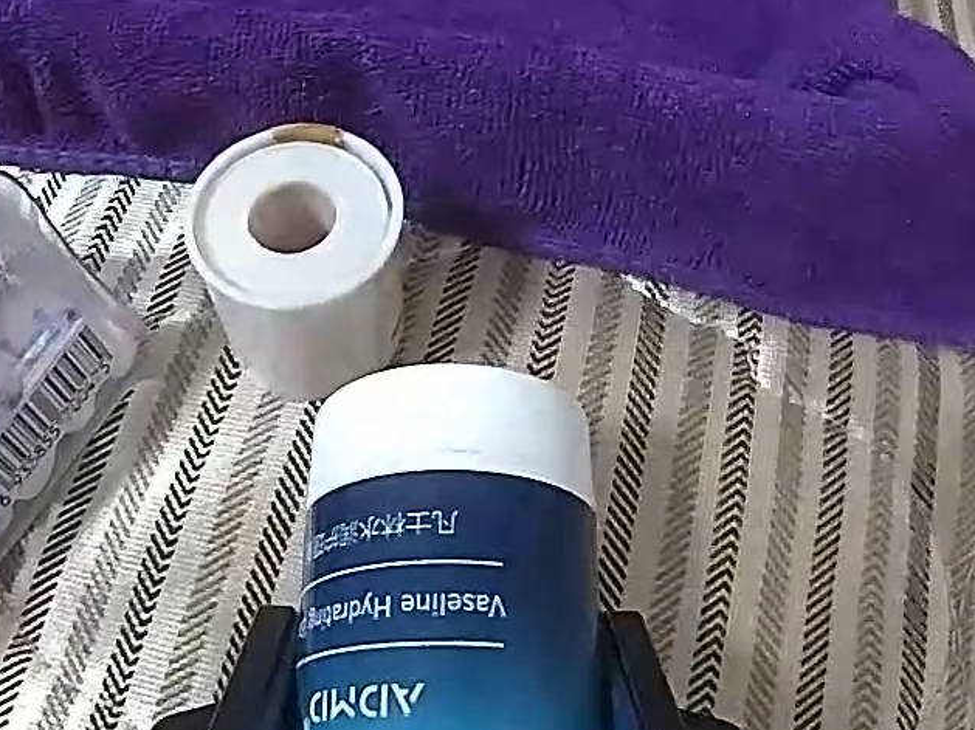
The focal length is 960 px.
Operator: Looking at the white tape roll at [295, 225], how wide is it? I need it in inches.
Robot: Around 1 in
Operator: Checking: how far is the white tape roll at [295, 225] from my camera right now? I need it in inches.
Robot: Around 5 in
